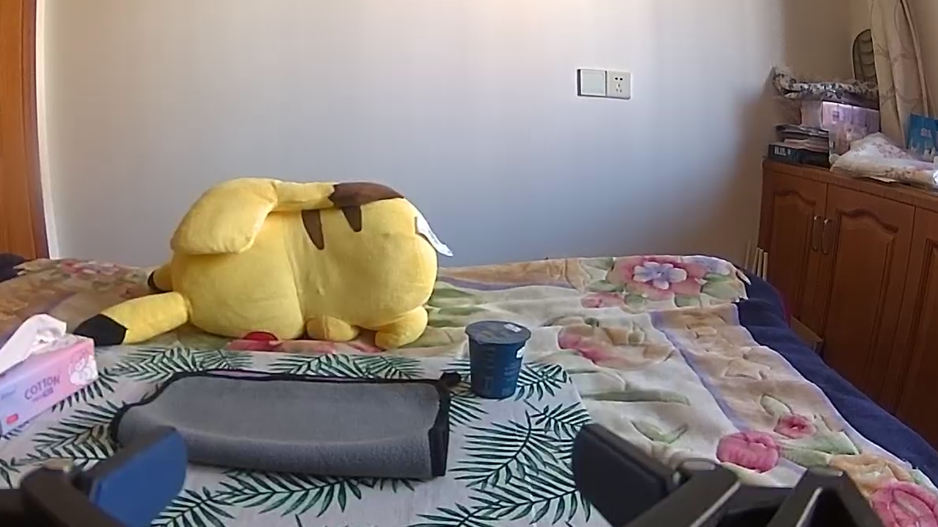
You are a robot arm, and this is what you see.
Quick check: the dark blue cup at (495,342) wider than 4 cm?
yes
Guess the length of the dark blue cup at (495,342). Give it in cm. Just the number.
8.1
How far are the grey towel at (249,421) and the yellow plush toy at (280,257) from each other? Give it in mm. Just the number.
320
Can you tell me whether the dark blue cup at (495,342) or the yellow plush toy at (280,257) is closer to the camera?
dark blue cup
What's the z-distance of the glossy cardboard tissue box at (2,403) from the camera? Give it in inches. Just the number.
18.9
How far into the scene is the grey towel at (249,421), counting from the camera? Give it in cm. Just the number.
52.4
